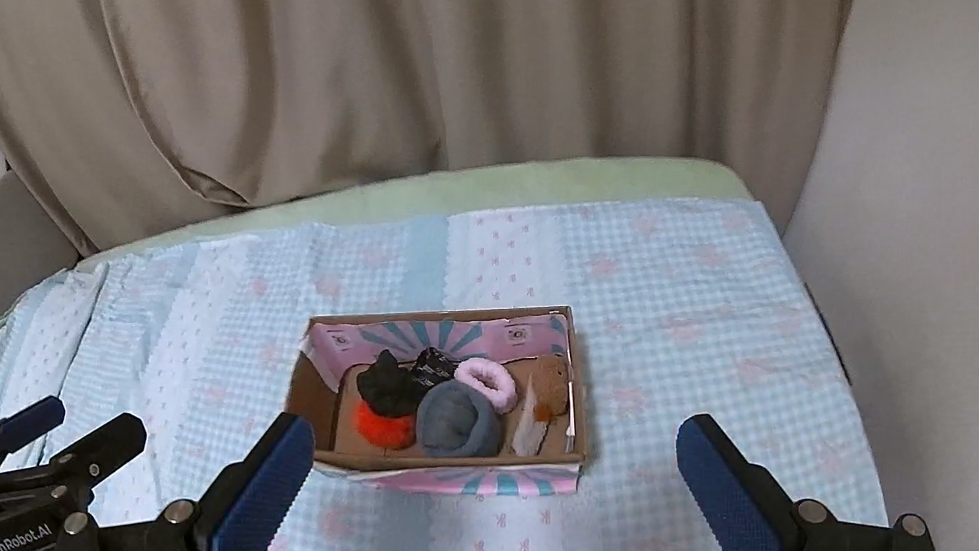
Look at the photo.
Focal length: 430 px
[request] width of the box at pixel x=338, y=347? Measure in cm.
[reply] 20.5 centimeters
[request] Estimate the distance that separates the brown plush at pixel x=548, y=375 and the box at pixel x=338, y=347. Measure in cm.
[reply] 26.7 centimeters
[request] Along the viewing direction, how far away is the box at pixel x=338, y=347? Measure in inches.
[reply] 20.7 inches
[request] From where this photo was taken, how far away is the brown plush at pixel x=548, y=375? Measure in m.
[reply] 0.477 meters
